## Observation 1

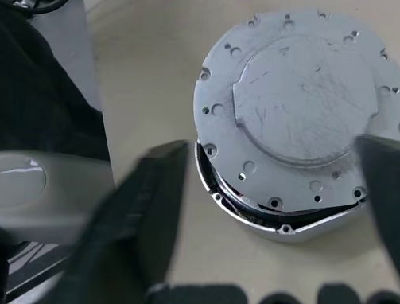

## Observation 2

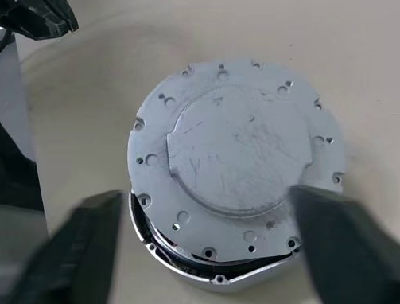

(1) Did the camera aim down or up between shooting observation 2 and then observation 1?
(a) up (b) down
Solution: b
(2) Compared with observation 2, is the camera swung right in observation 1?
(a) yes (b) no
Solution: b
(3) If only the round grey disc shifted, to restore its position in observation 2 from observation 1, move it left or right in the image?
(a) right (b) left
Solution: b
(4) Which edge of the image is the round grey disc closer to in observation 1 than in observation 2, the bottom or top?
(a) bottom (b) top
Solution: b
